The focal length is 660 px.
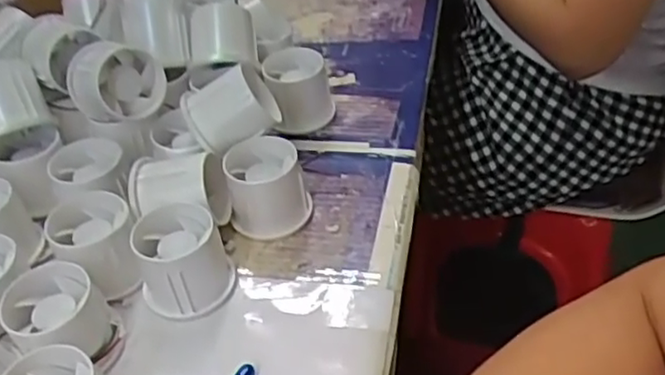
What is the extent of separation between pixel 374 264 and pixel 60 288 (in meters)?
0.191

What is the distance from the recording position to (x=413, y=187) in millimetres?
488

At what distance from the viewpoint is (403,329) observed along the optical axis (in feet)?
3.355

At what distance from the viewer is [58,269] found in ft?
1.266

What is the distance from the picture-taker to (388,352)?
0.388m

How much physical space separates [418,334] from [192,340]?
2.242 feet

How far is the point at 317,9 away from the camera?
69.7 centimetres

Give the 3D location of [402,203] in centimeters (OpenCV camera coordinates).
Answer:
(5.0, 1.1, 46.8)

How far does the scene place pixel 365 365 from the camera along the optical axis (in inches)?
14.79

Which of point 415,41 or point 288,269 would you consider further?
point 415,41

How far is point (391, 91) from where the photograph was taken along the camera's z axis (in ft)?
1.909

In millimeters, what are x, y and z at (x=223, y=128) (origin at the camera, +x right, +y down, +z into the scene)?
(-76, -41, 458)

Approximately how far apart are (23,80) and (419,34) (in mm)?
363

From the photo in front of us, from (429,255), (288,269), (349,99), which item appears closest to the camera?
(288,269)

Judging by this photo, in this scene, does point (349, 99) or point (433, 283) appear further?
point (433, 283)

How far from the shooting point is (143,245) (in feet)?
1.336

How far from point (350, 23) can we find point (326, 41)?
3.7 centimetres

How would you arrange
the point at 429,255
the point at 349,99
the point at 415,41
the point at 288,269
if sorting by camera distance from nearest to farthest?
the point at 288,269 < the point at 349,99 < the point at 415,41 < the point at 429,255

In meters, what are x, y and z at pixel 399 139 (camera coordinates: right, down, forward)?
(0.052, -0.037, 0.520)

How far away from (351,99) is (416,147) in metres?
0.080

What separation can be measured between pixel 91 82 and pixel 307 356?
0.789ft

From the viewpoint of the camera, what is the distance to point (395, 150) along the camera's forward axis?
0.512m

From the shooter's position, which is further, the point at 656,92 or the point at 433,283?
the point at 433,283
